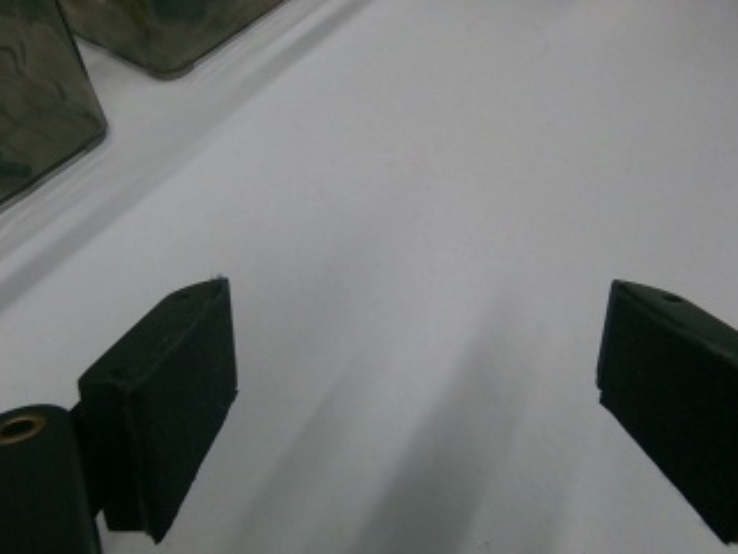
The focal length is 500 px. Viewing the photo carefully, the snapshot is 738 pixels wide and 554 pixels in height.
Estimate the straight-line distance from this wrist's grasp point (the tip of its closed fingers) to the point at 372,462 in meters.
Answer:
0.04

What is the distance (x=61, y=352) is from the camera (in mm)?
138

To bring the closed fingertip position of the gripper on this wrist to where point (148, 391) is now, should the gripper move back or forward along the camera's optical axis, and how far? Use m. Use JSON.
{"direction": "back", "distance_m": 0.048}

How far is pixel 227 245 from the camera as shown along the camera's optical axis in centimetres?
16.1

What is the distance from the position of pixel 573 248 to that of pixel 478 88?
0.09 meters

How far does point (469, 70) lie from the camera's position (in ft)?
0.74

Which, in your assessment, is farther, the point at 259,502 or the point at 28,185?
the point at 28,185

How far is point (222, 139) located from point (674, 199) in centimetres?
17.2

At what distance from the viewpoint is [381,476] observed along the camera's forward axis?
126 mm

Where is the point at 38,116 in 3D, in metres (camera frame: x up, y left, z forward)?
(0.049, 0.102, 0.154)

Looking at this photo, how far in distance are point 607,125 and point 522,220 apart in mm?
72

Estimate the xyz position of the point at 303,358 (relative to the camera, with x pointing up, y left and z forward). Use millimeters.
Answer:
(-23, 19, 142)

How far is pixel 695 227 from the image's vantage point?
0.18m

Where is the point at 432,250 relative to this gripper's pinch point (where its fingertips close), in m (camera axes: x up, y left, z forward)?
(0.016, -0.010, 0.053)

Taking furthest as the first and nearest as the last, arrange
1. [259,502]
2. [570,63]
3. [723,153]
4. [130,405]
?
[570,63] → [723,153] → [259,502] → [130,405]

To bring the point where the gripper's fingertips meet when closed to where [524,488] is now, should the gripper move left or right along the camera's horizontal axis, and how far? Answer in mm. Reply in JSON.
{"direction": "right", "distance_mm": 29}

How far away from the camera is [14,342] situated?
0.454 feet

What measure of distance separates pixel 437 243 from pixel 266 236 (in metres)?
0.06

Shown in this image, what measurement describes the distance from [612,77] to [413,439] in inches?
7.68

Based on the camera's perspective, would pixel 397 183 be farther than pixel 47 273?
Yes

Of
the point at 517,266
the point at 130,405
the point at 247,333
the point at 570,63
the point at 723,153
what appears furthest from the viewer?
the point at 570,63

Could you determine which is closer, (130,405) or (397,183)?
(130,405)

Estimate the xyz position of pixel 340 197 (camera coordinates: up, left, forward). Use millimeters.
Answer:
(28, 10, 176)

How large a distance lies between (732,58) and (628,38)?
51 mm

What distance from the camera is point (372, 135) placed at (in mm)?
195

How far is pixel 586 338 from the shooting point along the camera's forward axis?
0.15 m

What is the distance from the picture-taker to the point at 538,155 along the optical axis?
0.20 meters
